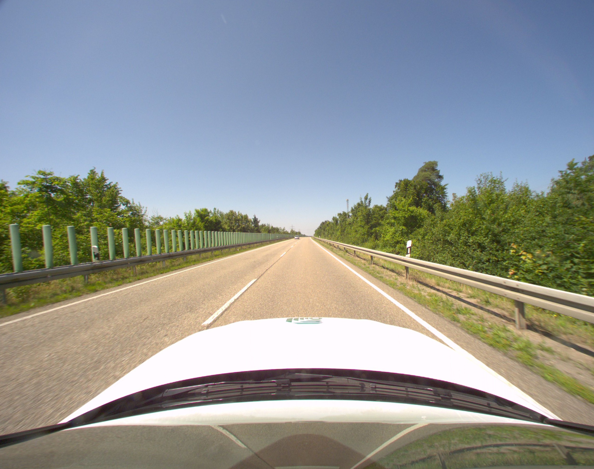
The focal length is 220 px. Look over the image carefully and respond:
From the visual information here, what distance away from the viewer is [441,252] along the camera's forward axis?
34.3ft

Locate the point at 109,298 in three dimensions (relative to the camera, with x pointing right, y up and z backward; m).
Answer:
(-4.87, -1.63, -5.64)

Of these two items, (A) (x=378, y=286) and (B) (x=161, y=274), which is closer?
(A) (x=378, y=286)

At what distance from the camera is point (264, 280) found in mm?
7529

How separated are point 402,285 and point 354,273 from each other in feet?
8.19

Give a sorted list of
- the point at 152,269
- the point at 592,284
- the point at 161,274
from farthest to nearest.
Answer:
the point at 152,269 → the point at 161,274 → the point at 592,284

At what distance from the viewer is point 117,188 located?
71.1 feet

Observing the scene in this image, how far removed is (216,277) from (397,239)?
12.5 m

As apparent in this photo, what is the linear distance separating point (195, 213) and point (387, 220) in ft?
70.5

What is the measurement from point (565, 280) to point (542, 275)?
1.66 feet

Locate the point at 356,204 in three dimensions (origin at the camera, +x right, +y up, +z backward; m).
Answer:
(9.17, 4.69, -36.77)

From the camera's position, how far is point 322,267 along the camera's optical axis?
10245mm

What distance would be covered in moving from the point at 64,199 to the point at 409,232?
22135mm

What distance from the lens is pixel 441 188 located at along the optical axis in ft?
168

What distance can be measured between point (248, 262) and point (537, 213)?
13355mm

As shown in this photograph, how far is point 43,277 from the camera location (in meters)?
5.86

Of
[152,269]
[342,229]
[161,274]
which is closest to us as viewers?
[161,274]

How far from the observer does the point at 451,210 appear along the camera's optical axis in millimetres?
11335

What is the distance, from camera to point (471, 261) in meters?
8.94

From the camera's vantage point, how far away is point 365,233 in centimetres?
2765

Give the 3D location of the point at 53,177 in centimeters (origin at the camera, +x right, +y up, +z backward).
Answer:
(-1295, 288, -1163)

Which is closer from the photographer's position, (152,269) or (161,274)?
(161,274)

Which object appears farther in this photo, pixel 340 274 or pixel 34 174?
pixel 34 174
